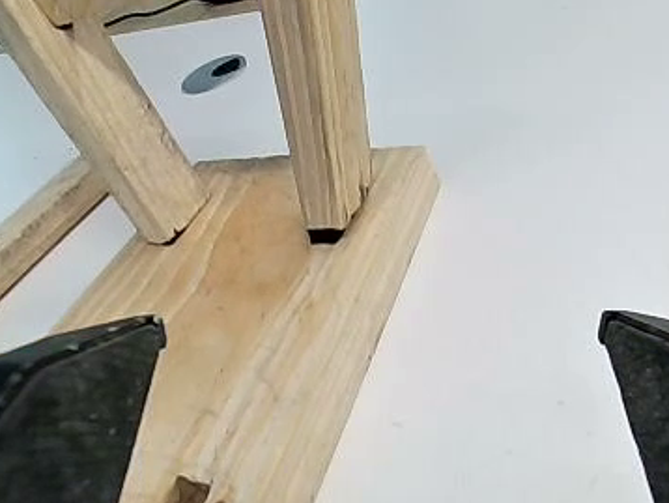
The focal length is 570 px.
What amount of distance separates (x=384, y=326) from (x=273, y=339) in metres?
0.046

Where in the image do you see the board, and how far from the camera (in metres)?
(271,331), 0.205 metres

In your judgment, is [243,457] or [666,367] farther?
[243,457]

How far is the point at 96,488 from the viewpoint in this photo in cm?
7.8

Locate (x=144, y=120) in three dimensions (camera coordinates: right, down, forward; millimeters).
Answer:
(-86, -59, 273)

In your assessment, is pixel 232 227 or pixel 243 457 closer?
pixel 243 457

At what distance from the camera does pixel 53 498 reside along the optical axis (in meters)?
0.068

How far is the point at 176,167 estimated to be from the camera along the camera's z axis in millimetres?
284

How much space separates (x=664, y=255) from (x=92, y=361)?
195mm

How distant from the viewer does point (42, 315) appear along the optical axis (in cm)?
32.1

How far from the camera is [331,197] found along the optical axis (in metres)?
0.224

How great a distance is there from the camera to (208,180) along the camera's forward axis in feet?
1.033

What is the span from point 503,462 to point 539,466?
0.010 m

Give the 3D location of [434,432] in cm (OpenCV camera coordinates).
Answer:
(3.3, 5.9, 17.8)

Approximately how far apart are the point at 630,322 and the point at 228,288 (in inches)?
6.76

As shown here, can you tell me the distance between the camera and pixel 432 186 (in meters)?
0.272

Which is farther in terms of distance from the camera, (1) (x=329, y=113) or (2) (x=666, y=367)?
(1) (x=329, y=113)

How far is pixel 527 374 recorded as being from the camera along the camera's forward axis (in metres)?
0.182
